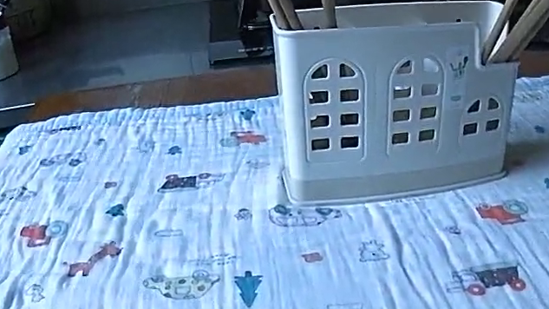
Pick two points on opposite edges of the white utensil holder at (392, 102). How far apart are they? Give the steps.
Real span ~ 15.5 cm
Edge pixels: (392, 3), (404, 194)
Span in the image = sqrt((404 - 392)**2 + (194 - 3)**2) = 191 px
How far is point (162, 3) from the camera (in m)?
1.131
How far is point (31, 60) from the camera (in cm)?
87.6
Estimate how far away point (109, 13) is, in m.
1.123
